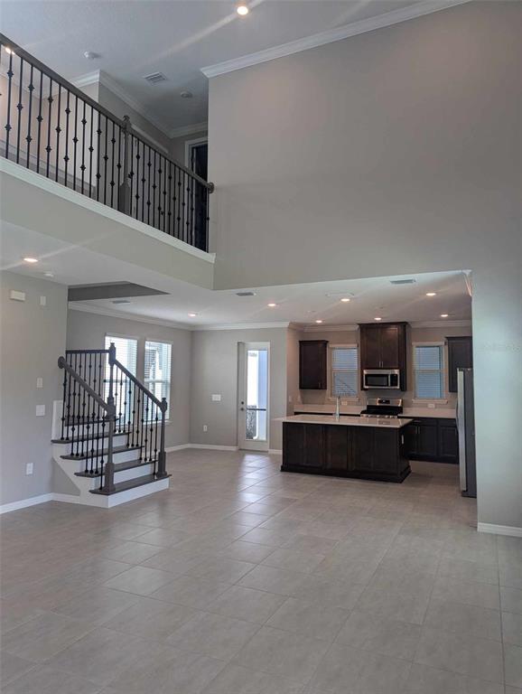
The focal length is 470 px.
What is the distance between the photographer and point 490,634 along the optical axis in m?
2.81

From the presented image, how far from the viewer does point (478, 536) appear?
461cm

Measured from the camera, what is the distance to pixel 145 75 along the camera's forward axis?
665 cm

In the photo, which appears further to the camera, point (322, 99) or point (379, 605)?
point (322, 99)

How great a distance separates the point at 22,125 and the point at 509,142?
6.75 m

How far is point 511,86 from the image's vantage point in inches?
191

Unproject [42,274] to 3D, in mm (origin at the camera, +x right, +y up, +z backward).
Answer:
(-2530, 843, -5465)

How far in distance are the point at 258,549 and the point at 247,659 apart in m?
1.64

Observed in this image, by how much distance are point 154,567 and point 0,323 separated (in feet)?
10.9

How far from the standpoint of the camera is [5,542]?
432 centimetres

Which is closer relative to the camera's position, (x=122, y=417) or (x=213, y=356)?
(x=122, y=417)

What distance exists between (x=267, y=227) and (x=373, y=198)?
1330 mm

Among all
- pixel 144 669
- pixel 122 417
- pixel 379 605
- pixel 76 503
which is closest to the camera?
pixel 144 669

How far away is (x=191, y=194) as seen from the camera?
7867 millimetres

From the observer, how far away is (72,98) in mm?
7125

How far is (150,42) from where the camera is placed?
595 cm

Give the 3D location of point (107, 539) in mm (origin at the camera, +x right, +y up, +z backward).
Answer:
(-1439, -1802, -4402)

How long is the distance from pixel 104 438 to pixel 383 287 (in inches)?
164

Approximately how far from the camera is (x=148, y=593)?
3.32 meters

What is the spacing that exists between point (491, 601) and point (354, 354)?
7.05 metres

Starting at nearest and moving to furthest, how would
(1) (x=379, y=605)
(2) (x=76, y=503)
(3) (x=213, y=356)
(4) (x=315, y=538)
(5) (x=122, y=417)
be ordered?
(1) (x=379, y=605) < (4) (x=315, y=538) < (2) (x=76, y=503) < (5) (x=122, y=417) < (3) (x=213, y=356)

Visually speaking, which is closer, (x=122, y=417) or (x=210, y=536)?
(x=210, y=536)

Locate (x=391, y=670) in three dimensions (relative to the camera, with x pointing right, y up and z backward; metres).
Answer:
(0.68, -1.68, -2.45)
